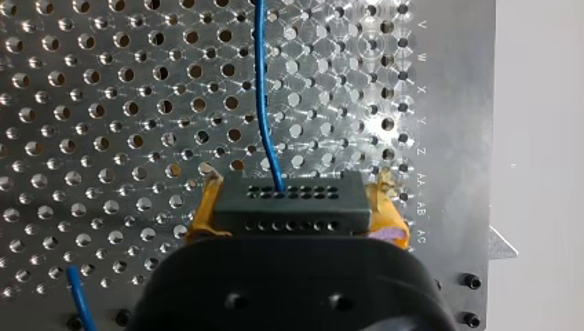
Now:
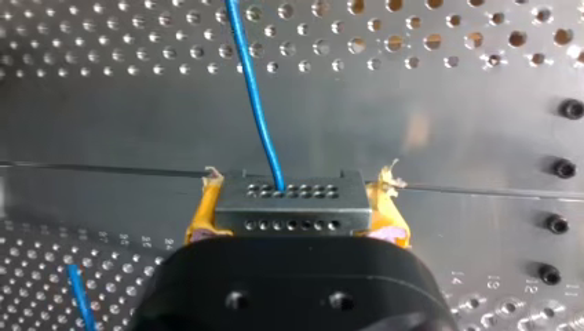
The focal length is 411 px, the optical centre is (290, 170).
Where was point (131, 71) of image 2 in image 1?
out of view
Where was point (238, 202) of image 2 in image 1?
moved
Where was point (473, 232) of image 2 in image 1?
out of view
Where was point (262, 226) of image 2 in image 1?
moved
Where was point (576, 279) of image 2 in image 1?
out of view
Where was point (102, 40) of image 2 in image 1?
out of view
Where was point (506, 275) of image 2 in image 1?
out of view
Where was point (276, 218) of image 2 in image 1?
moved
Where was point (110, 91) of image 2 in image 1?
out of view
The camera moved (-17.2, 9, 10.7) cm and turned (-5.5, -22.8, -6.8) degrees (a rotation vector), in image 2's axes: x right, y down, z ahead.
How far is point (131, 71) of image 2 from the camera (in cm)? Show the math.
Match in image 1: out of view, so can't triangulate
Estimated depth ~ 28.1 cm
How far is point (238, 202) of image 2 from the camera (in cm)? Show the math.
Match in image 1: it moved, so can't triangulate
Estimated depth ~ 11.5 cm
